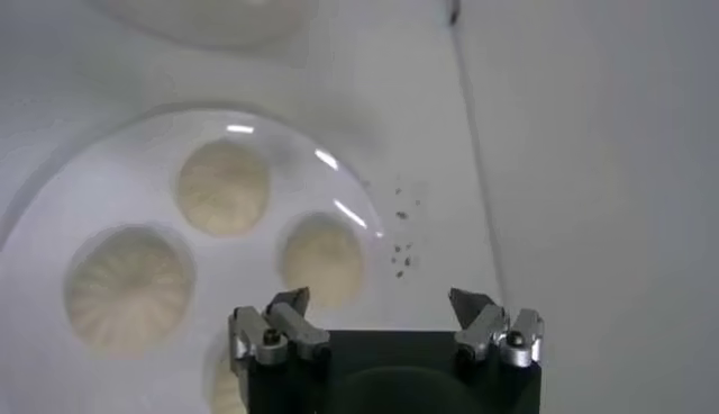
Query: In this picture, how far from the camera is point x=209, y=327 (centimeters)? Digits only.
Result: 30.3
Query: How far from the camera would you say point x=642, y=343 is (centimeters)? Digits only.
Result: 36.5
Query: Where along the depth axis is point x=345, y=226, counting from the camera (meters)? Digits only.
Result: 0.369
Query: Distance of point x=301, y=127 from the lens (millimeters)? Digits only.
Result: 356
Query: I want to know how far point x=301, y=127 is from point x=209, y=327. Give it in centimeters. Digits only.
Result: 19.7
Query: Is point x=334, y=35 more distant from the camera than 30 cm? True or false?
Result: true
